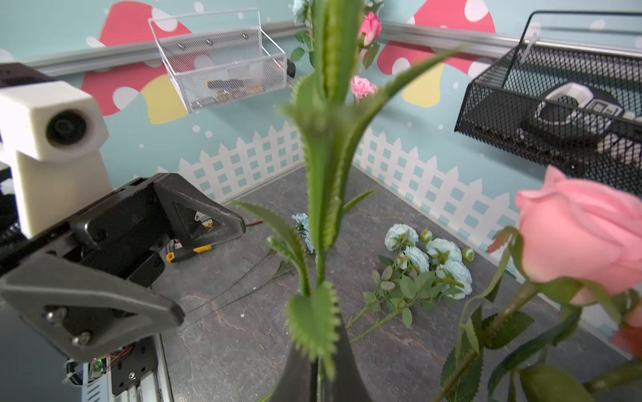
In 3D, how far are the fingertips from the green thorny stem located at 529,290, in meters? 0.127 m
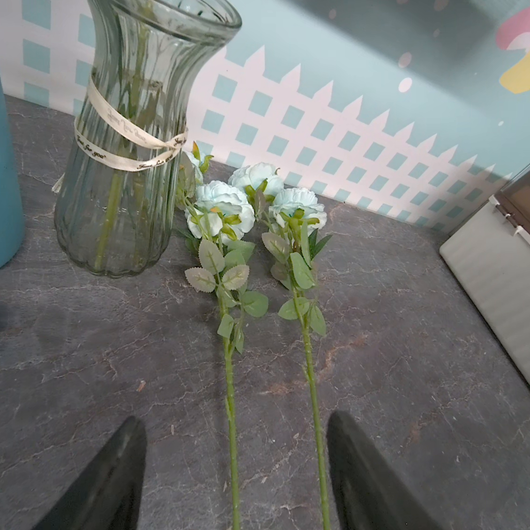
In 3D, how far are the fingertips from the cream ribbon located at 113,117, in meters? 0.179 m
